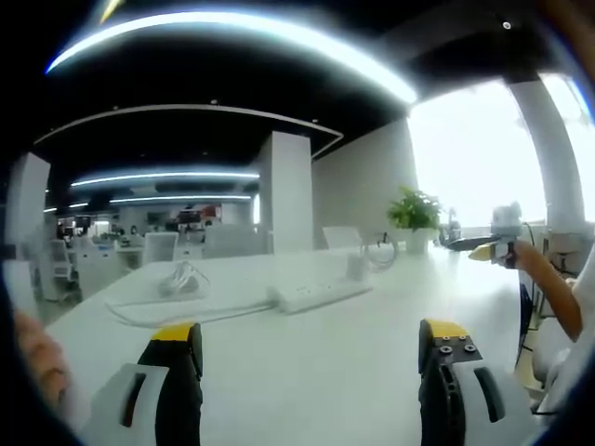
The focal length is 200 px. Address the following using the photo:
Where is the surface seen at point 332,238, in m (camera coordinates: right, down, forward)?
(0.217, 0.032, 1.598)

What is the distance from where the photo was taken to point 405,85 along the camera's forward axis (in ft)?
5.392

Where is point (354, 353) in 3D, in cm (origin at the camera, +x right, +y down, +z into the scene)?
(5.2, 12.7, 17.7)

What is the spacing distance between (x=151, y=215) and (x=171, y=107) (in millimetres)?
3081

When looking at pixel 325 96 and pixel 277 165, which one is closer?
pixel 325 96

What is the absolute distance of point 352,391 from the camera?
119 mm

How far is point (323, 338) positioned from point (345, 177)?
3.456 m

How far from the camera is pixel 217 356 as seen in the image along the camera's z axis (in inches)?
6.56

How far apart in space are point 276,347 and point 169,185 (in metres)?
5.113

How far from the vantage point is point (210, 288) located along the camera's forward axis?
0.427 metres

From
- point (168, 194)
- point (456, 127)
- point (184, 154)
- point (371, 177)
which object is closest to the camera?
point (456, 127)

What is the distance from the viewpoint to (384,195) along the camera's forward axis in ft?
8.766

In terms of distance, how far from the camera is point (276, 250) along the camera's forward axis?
9.435 feet

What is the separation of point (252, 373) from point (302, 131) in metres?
3.397

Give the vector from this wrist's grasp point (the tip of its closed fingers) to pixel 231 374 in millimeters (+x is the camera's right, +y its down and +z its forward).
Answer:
(-66, 81, 15)

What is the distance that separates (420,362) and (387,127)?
10.166ft

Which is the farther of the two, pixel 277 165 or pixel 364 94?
pixel 277 165

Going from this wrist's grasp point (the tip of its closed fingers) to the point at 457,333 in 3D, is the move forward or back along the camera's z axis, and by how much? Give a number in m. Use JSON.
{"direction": "back", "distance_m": 0.052}

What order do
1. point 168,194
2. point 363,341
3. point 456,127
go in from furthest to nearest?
point 168,194 > point 456,127 > point 363,341

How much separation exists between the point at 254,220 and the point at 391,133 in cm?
368.0

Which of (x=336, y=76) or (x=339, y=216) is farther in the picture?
(x=339, y=216)

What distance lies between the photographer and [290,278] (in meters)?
0.541

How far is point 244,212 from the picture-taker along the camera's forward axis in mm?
4838

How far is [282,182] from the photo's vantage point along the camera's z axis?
2.910 m

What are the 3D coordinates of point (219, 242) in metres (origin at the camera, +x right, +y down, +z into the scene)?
(-0.571, 0.051, 1.222)

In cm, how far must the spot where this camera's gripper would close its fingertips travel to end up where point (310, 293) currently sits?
20.5

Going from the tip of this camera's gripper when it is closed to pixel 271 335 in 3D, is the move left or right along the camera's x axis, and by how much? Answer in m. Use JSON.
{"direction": "left", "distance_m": 0.040}
